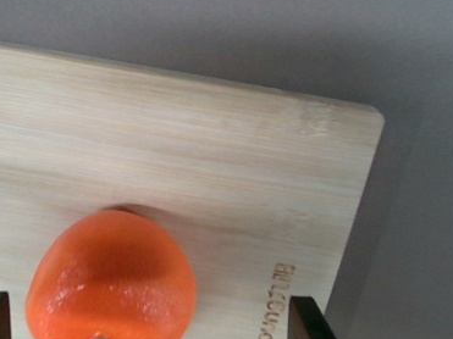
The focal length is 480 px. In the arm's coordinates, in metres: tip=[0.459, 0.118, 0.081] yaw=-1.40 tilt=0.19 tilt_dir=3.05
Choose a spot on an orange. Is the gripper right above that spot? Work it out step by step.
Orange: at (111, 295)
Going straight down, the gripper lands at: (158, 270)
Offset right in the picture ≈ -0.018 m
Offset up in the picture ≈ -0.006 m
Picture right, in the arm's axes = (cos(yaw), sin(yaw)) = (cos(-1.40), sin(-1.40)) = (0.170, -0.985)
Picture up, in the arm's axes = (-sin(yaw), cos(yaw)) = (0.985, 0.170)
Move = offset right × picture right + offset up × picture up = -0.018 × (0.170, -0.985) + (-0.006) × (0.985, 0.170) = (-0.009, 0.017) m
New position = tip + move = (0.459, 0.118) + (-0.009, 0.017) = (0.450, 0.135) m
Distance to move = √((-0.009)² + 0.017²) = 0.019 m
Lined up (within 0.02 m)? 0.019 < 0.02, so yes
